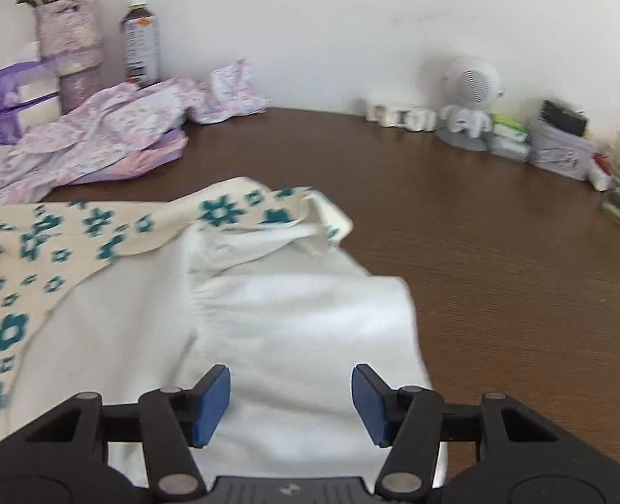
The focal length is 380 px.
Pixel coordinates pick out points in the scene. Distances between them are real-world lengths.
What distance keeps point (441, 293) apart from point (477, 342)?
46mm

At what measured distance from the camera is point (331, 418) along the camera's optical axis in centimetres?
15.2

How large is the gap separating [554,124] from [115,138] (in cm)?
61.5

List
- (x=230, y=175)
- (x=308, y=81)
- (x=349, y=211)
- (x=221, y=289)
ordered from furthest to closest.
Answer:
1. (x=308, y=81)
2. (x=230, y=175)
3. (x=349, y=211)
4. (x=221, y=289)

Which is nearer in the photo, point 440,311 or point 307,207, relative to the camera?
point 440,311

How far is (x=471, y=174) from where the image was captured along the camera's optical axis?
427 millimetres

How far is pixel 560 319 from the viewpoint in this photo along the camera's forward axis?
236 millimetres

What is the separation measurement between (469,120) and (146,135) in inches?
17.20

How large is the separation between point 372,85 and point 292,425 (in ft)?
1.764

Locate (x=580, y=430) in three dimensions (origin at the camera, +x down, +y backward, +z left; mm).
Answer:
(99, -163, -160)

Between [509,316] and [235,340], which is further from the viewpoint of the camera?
[509,316]

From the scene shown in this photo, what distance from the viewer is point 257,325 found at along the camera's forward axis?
0.204 m

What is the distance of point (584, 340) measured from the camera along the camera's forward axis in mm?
220

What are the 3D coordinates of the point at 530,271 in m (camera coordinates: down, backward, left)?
(0.013, -0.281, -0.184)

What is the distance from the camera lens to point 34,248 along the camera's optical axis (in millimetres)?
257

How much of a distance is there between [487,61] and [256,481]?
0.613m

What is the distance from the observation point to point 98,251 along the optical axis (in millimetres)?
258

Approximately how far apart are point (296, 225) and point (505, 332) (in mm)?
163

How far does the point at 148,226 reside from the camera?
0.854 feet

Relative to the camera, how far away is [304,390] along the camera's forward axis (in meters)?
0.168

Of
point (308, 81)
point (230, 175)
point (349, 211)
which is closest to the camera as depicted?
point (349, 211)

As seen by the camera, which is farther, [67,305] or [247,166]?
[247,166]

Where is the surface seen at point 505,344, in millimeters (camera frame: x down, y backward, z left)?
(56, -216, -126)
